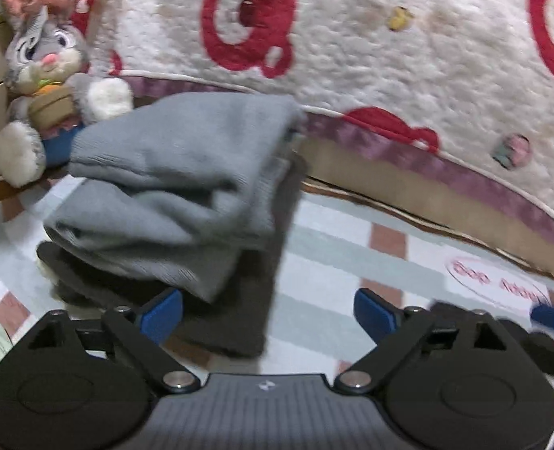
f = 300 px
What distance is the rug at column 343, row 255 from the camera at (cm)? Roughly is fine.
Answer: 43 centimetres.
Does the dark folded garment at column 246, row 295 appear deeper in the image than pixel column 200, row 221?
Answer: Yes.
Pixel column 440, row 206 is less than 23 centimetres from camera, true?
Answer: No.
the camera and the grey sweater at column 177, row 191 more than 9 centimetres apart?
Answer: Yes.
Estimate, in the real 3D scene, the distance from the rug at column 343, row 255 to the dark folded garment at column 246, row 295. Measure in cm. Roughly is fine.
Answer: 22 centimetres.
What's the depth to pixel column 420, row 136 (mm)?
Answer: 431 millimetres.
